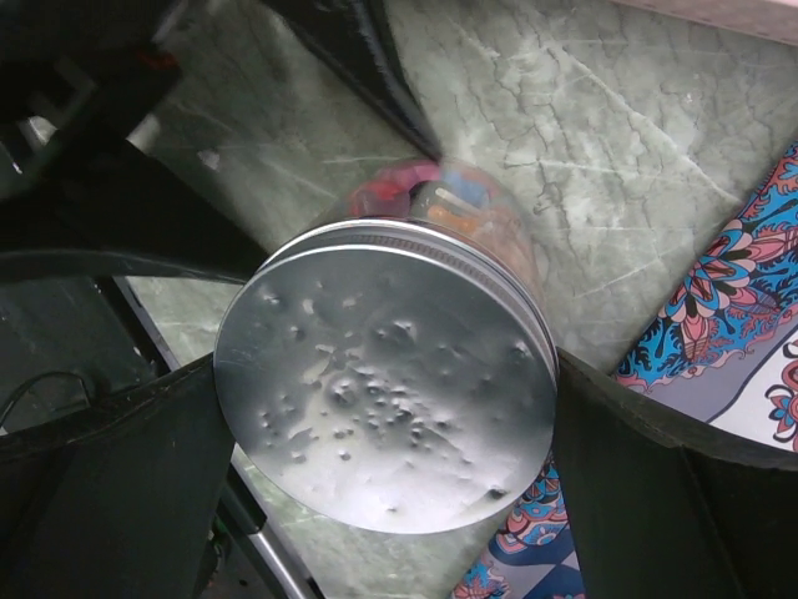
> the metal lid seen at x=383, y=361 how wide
8.2 centimetres
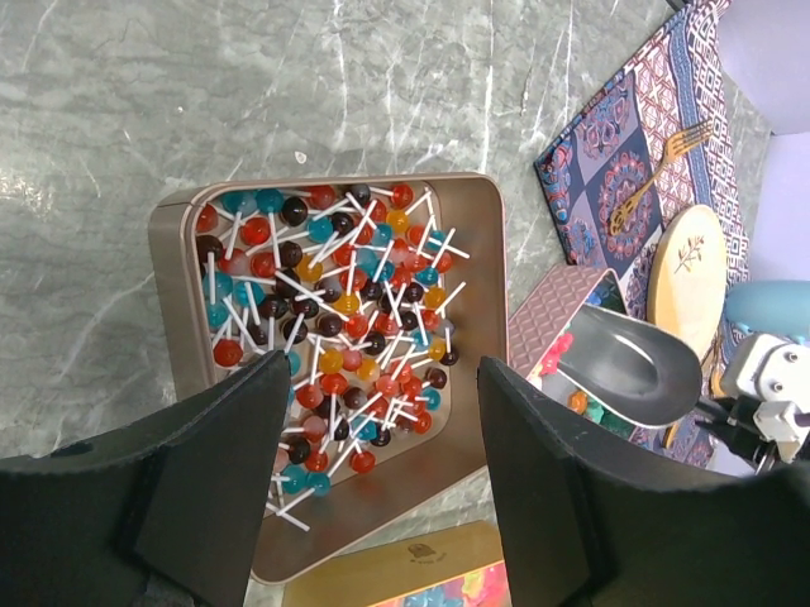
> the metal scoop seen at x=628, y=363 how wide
11.0 centimetres
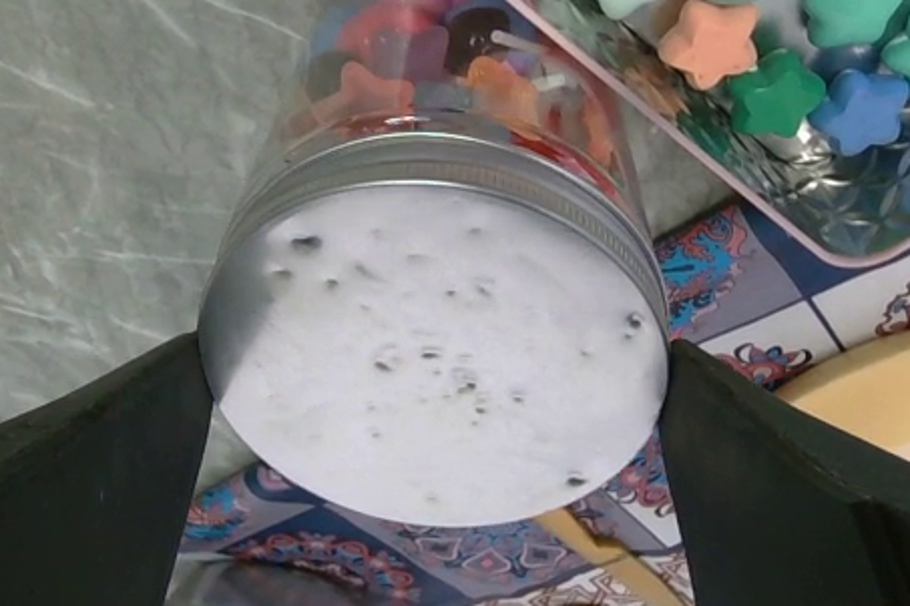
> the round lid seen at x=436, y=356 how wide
8.0 centimetres
